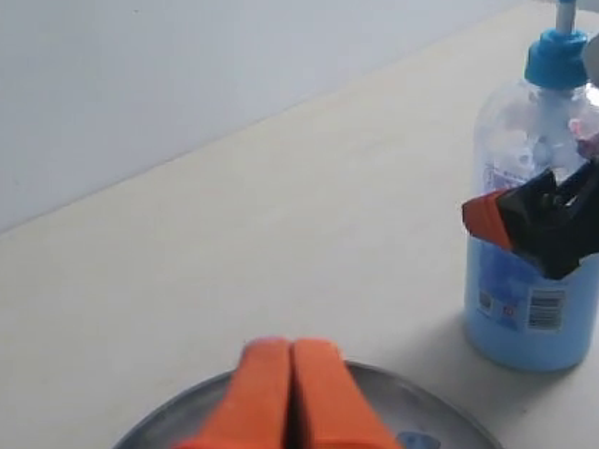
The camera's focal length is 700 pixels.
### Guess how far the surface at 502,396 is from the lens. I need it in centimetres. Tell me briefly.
45.7 cm from the camera.

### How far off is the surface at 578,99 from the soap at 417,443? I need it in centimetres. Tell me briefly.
Best guess: 21.9 cm.

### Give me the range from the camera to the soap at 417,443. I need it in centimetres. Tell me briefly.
Roughly 43.1 cm.

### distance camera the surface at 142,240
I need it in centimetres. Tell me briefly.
It's 63.6 cm away.

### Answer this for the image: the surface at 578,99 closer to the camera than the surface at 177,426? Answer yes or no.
yes

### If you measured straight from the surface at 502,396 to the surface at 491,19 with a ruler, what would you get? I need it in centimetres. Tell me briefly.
They're about 68.3 cm apart.

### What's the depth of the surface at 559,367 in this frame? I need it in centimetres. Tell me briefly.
Around 46.6 cm.

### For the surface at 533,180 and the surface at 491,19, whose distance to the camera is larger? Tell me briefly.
I'd go with the surface at 491,19.

